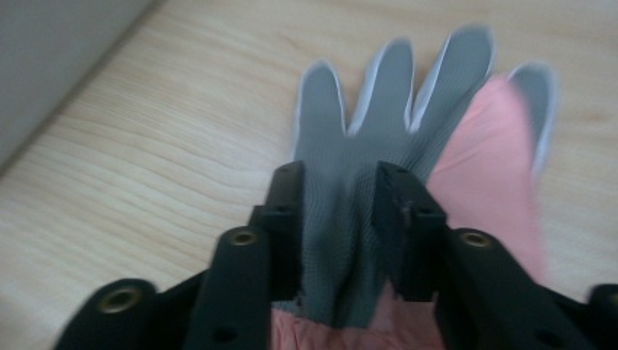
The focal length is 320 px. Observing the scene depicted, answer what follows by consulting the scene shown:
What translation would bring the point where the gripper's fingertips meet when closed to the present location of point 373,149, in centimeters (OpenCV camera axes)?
(2.0, -1.8, 2.6)

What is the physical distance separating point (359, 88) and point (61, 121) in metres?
0.181

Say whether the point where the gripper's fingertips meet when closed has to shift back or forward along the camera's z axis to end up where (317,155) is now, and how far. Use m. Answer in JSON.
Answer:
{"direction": "forward", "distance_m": 0.021}

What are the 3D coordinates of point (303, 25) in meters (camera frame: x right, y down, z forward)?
(-0.003, -0.100, 0.212)

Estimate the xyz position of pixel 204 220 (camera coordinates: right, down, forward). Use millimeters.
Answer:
(-51, 23, 155)

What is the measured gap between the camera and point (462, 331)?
0.060 m

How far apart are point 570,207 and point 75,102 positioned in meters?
0.278

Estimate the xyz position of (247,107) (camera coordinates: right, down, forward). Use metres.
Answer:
(-0.036, -0.039, 0.185)

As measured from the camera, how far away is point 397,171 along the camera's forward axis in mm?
96

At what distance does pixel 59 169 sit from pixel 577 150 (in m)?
0.273

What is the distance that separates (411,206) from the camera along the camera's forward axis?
0.076 meters

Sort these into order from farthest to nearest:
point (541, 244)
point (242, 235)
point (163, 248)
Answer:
1. point (163, 248)
2. point (541, 244)
3. point (242, 235)

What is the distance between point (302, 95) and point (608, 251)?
0.149 m

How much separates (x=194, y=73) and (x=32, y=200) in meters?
0.113

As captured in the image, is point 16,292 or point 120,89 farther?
point 120,89

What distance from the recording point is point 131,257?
15.0 cm

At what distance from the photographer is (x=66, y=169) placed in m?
0.175

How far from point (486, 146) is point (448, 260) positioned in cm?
9.0

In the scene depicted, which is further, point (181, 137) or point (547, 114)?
point (181, 137)

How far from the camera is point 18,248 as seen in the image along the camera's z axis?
156 mm

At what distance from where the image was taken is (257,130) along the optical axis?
177mm

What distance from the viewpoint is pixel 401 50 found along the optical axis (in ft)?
0.531

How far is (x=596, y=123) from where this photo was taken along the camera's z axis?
0.161 m

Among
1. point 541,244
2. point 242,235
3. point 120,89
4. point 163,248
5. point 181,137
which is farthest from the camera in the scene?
point 120,89

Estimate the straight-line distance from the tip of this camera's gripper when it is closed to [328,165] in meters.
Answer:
0.021

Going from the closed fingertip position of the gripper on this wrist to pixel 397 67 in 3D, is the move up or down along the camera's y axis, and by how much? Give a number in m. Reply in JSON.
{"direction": "up", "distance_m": 0.060}

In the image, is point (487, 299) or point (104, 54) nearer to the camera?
point (487, 299)
